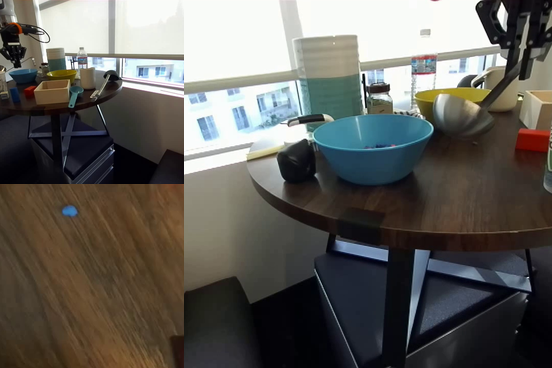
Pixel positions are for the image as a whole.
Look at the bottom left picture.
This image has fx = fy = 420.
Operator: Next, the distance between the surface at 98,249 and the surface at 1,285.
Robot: 7.1 cm
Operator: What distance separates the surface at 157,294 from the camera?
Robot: 28.4 cm
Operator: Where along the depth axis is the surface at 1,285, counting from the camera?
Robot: 29.3 cm
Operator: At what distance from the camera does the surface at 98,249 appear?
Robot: 28.1 cm
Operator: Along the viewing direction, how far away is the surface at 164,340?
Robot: 29.1 cm
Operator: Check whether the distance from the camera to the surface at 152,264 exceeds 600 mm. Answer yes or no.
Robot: no
